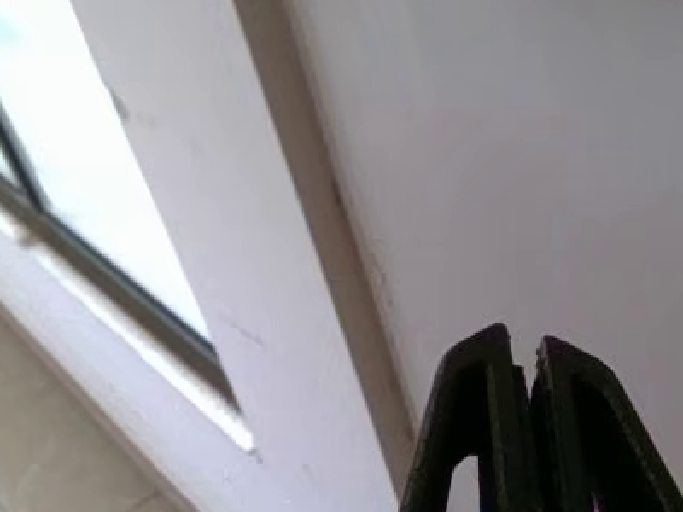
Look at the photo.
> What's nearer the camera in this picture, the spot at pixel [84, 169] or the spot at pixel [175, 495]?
The spot at pixel [84, 169]
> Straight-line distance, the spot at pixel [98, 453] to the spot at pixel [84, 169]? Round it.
~84 centimeters
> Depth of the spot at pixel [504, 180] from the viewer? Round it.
~74 centimeters
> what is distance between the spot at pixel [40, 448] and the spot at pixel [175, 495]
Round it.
~49 centimeters
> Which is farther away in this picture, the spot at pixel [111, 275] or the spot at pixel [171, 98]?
The spot at pixel [111, 275]
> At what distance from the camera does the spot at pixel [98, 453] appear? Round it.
~253 centimeters
